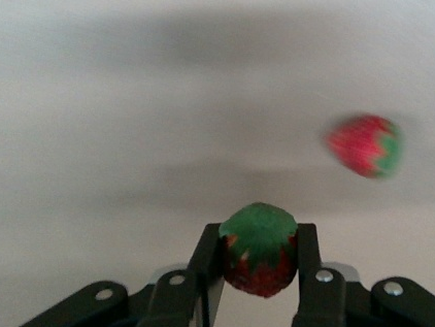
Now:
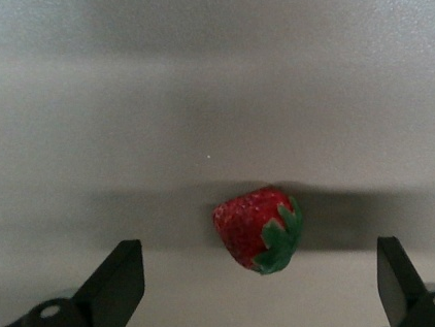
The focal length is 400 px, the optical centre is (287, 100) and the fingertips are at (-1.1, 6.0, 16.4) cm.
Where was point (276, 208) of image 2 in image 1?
[379, 127]
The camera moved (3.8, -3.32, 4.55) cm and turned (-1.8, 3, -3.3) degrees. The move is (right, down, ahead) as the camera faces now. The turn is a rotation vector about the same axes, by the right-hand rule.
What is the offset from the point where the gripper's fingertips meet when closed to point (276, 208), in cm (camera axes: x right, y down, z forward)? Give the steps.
In image 1: (379, 127)
Lens distortion: small
With the camera's turn undone = (379, 127) rotated by (1.8, -3, 3.3) degrees = (356, 119)
Parallax in y = 119 - 208 = -89 px
Pixels from centre = 119 - 100 = 19 px
Depth = (focal length × move down - pixels from centre × move ahead) / parallax = (400 × (-3.32) - 19 × 4.55) / (-89) = (-1328 - 86.45) / (-89) = -1414.45 / (-89) = 15.9 cm
Right of the camera = (x - centre x) × depth / focal length = (276 - 287) × 15.9 / 400 = -0.4 cm
Down from the camera = (y - centre y) × depth / focal length = (208 - 100) × 15.9 / 400 = 4.3 cm
From the fingertips = (right, down, depth) - fingertips = (-0.4, 4.3, 15.9) - (-1.1, 6.0, 16.4) = (0.7, -1.7, -0.5) cm
Would the fingertips close on that exact spot? maybe
